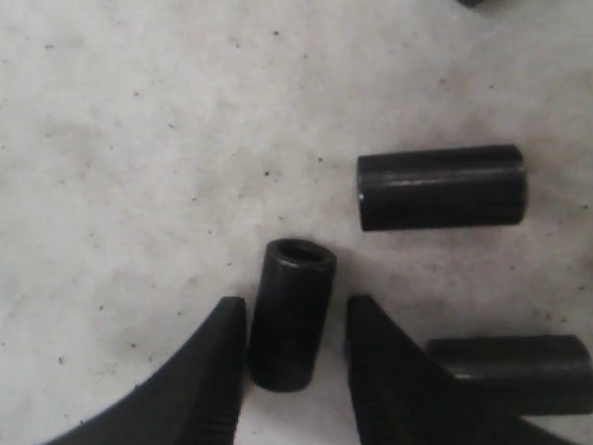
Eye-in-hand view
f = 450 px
the spot at (260,273) observed depth = 121 millimeters
the spot at (387,307) camera distance = 119 millimeters
the spot at (231,22) depth from viewpoint = 107 millimeters
depth at the spot at (419,109) = 106 millimeters
distance from camera to the spot at (247,93) = 111 millimeters
the spot at (104,191) distance from lens = 122 millimeters
distance from camera to the spot at (242,313) = 105 millimeters
3D distance between the spot at (260,273) and the spot at (231,22) = 63 millimeters
